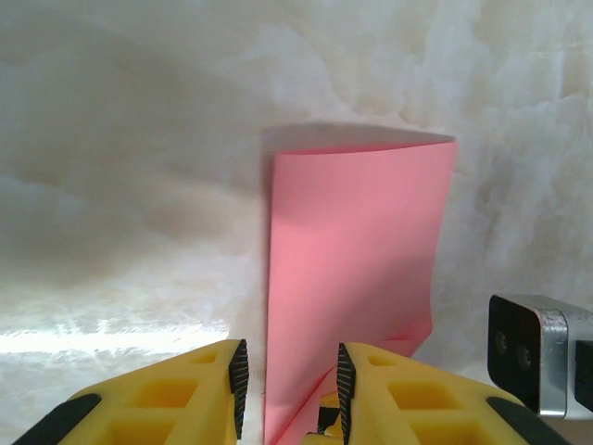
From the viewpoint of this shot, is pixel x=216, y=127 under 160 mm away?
Yep
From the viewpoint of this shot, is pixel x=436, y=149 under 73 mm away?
Nope
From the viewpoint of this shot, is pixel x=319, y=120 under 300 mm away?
Yep
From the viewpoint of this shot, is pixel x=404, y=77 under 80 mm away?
Nope
